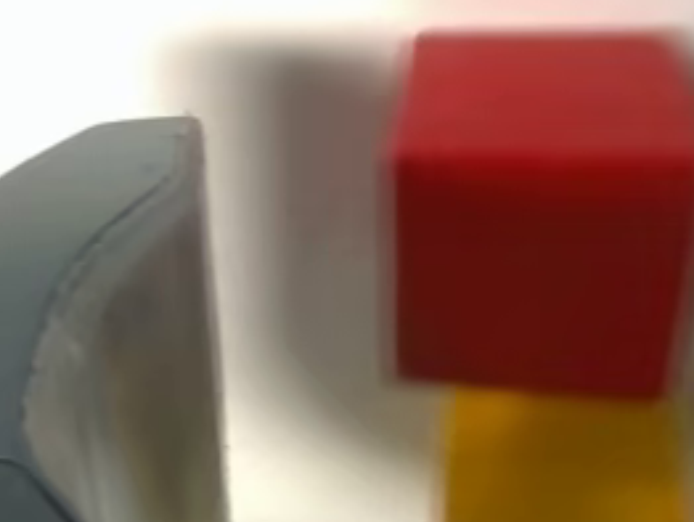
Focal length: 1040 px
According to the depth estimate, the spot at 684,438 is 21 centimetres from the camera.
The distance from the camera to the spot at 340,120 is 18 centimetres.
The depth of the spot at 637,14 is 16 centimetres.
